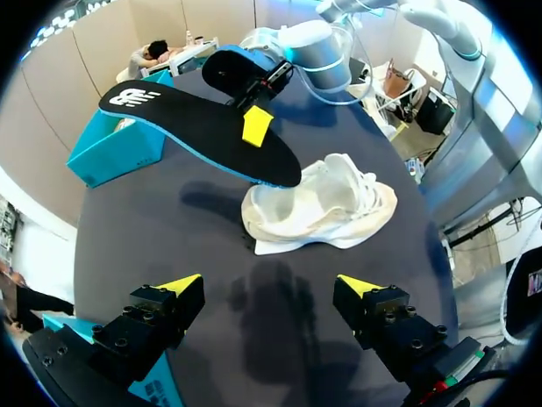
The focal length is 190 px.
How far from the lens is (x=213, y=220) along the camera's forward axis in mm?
339

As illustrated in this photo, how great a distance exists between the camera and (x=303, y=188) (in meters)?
0.29

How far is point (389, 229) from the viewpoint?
12.74 inches

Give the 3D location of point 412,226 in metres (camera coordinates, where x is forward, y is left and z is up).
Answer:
(0.324, -0.316, -0.050)

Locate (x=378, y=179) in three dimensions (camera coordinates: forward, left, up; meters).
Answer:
(0.383, -0.252, 0.058)

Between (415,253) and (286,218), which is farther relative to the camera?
(415,253)

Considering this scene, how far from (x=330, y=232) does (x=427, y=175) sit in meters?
0.75

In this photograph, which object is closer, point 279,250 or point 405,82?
point 279,250

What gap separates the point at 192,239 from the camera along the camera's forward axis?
1.054 ft

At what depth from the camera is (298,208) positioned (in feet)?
0.96

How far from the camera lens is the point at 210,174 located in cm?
38.9

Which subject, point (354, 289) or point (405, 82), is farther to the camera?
point (405, 82)

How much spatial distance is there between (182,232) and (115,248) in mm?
194

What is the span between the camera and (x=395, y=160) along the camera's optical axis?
41.3cm

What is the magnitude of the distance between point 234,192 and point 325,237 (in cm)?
19.7

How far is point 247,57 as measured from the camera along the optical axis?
18.4 cm

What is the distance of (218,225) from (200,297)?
0.811 feet

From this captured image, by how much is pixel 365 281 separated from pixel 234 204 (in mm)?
284

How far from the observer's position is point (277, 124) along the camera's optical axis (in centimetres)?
46.6

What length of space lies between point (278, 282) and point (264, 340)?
0.341ft

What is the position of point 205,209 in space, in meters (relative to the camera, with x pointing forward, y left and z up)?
(0.350, 0.129, -0.011)

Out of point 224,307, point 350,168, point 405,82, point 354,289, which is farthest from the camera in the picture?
point 405,82

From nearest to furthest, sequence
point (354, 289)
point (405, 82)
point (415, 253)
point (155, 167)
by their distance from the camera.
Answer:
1. point (354, 289)
2. point (415, 253)
3. point (155, 167)
4. point (405, 82)
